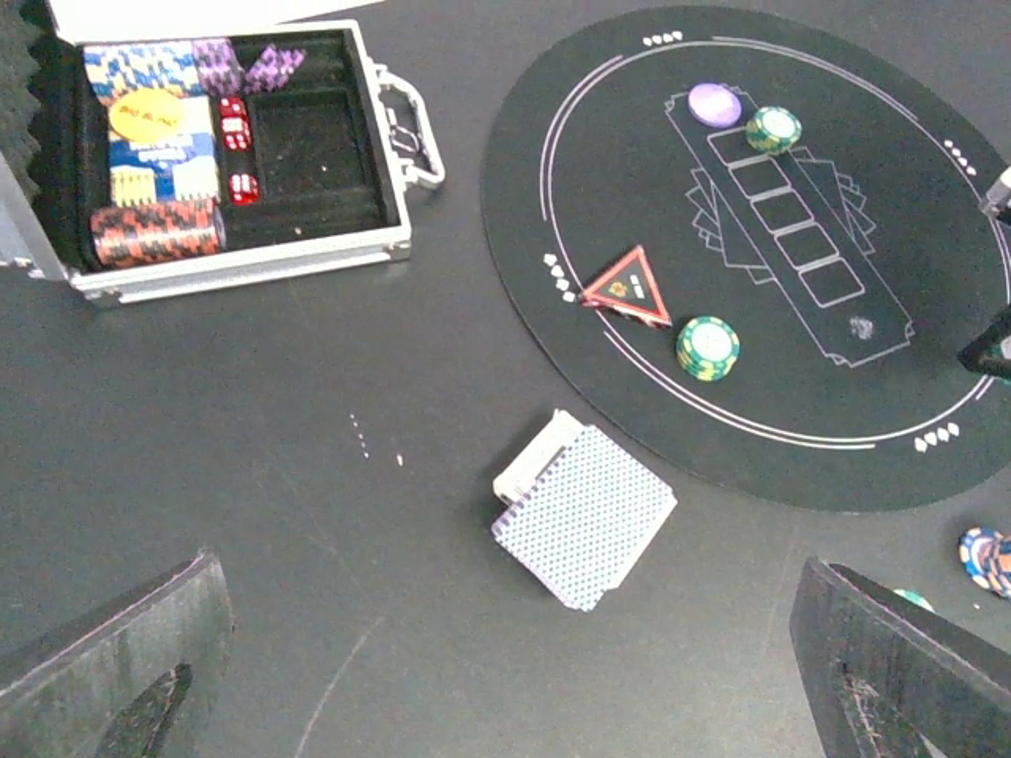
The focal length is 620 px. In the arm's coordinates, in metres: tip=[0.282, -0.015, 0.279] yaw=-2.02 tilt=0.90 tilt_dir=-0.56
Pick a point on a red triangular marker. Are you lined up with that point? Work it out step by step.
Red triangular marker: at (626, 291)
Going straight down, the gripper lands at: (447, 656)
Error right in the image ~ 0.113 m
Error up in the image ~ 0.238 m
Image right, in the arm's axes = (cos(yaw), sin(yaw)) = (cos(-2.02), sin(-2.02)) = (-0.434, -0.901)
Image up, in the arm's axes = (-sin(yaw), cos(yaw)) = (0.901, -0.434)
Move = error right * image right + error up * image up = 0.113 * (-0.434, -0.901) + 0.238 * (0.901, -0.434) = (0.165, -0.205) m
Target = tip + move = (0.282, -0.015) + (0.165, -0.205) = (0.447, -0.220) m
Distance to move = sqrt(0.165**2 + (-0.205)**2) = 0.263 m
Lined up (within 0.02 m)? 0.263 >= 0.02, so no
